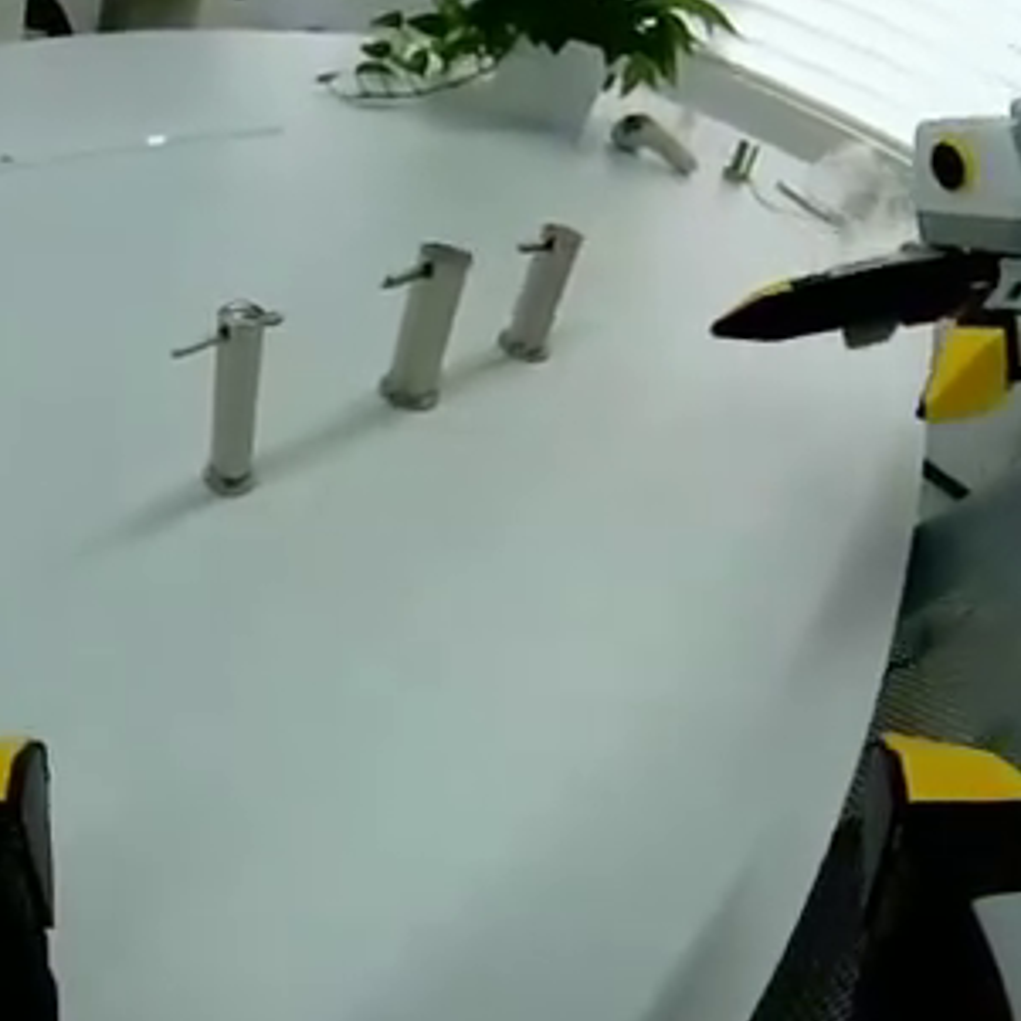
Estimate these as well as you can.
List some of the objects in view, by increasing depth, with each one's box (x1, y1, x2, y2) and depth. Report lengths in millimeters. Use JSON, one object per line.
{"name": "silver metal cylinder", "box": [173, 302, 282, 495], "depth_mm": 224}
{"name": "silver metal cylinder", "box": [380, 241, 471, 410], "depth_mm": 284}
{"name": "silver metal cylinder", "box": [499, 224, 583, 363], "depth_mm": 317}

